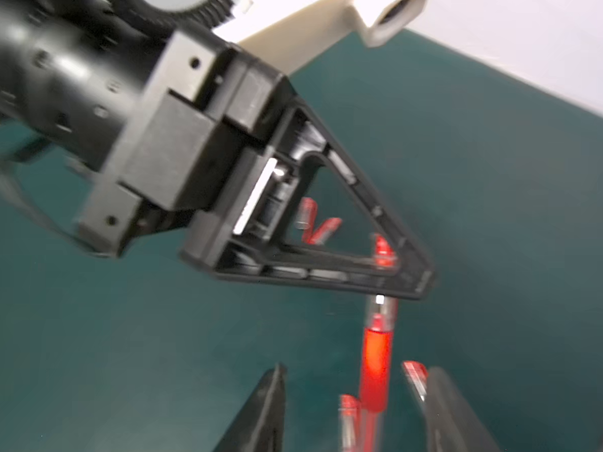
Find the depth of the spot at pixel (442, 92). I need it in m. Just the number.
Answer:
0.507
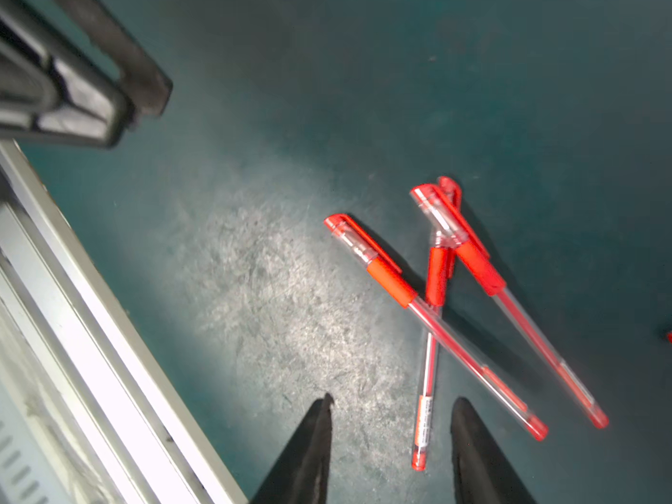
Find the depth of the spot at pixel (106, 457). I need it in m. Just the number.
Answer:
0.232
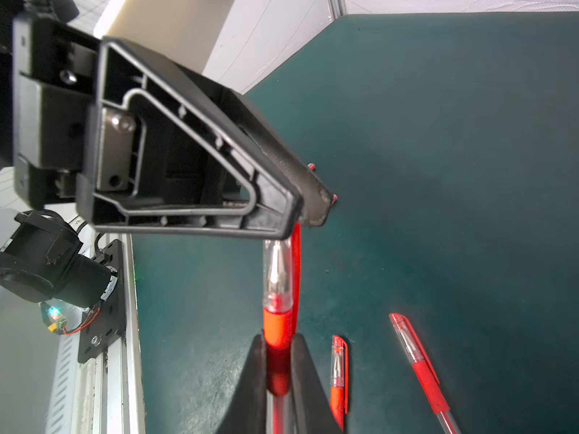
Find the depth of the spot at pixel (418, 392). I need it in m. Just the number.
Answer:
0.192
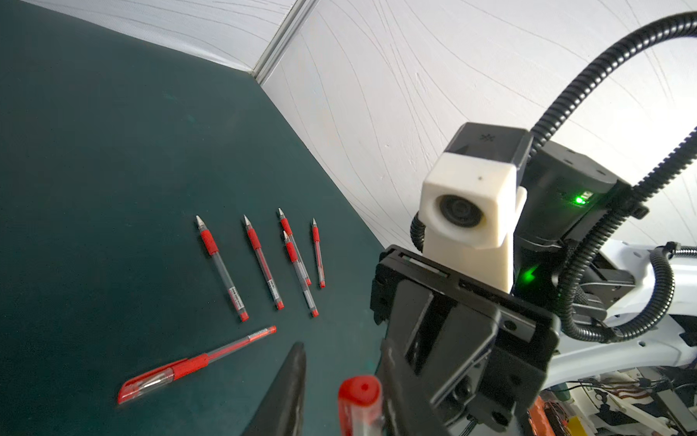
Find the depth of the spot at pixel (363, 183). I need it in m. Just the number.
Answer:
0.709
